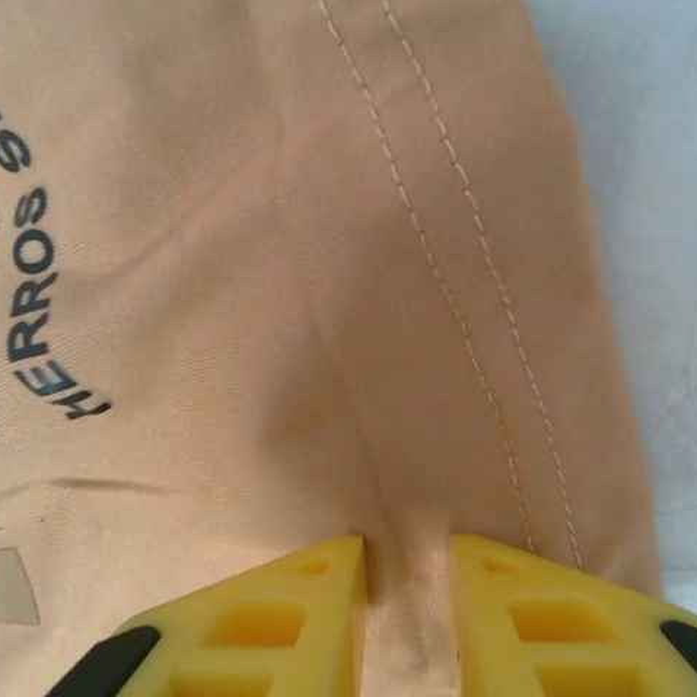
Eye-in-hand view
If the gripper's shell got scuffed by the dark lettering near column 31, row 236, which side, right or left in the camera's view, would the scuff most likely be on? left
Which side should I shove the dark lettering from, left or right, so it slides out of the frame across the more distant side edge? left
